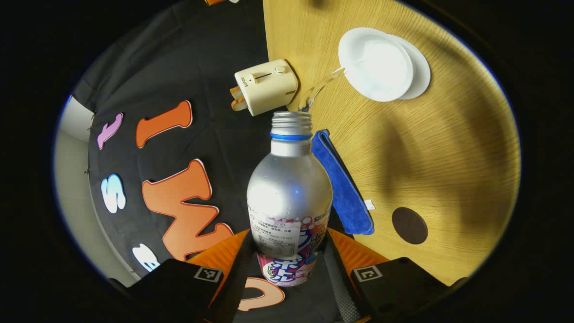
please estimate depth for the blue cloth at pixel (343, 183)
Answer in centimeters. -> Maybe 42.1 cm.
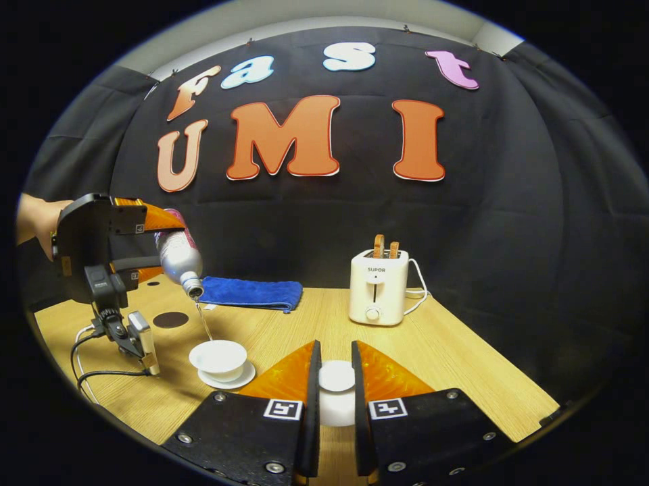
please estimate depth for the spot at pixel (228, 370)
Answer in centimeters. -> Maybe 20.2 cm.
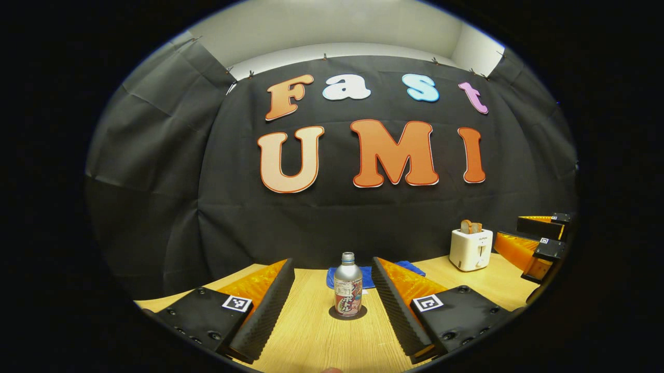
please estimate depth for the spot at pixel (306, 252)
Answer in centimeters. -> Maybe 70.4 cm.
